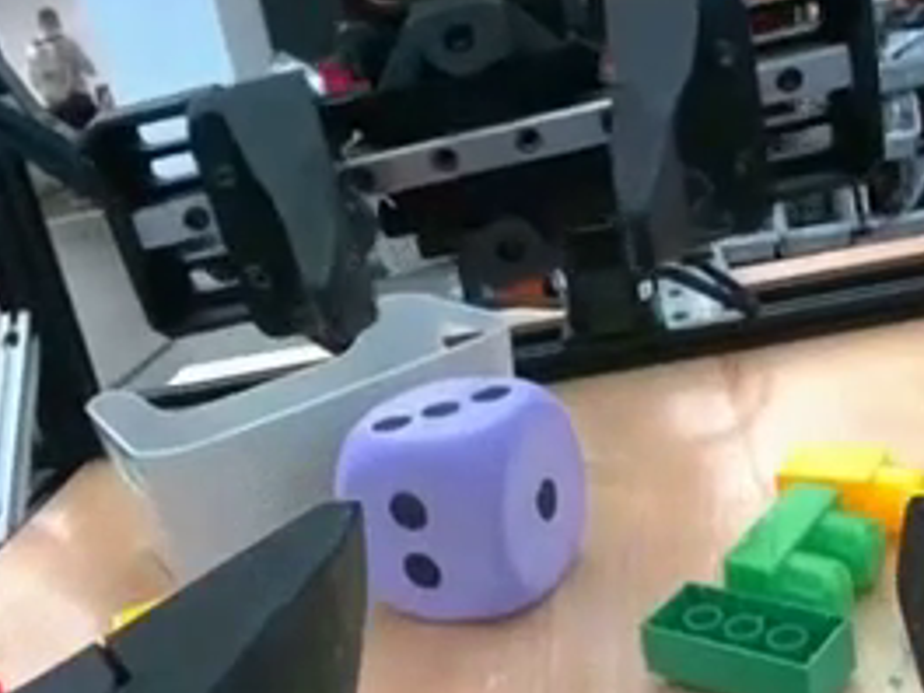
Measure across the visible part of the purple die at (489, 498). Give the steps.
Physical span ≈ 10.2 cm
Edges: (344, 498), (586, 498)
Apparent span = 586 - 344 = 242 px
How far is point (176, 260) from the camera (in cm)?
27.4
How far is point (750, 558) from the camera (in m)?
0.40
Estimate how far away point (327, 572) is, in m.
0.09
